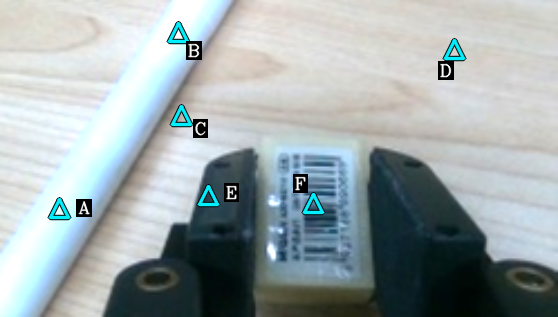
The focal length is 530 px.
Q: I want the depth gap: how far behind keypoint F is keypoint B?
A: about 4 cm
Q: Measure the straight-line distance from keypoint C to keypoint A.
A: about 4 cm
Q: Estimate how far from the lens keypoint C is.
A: about 13 cm
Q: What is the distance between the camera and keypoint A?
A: about 11 cm
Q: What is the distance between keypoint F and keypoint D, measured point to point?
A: about 7 cm
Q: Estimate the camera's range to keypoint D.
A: about 14 cm
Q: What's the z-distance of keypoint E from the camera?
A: about 8 cm
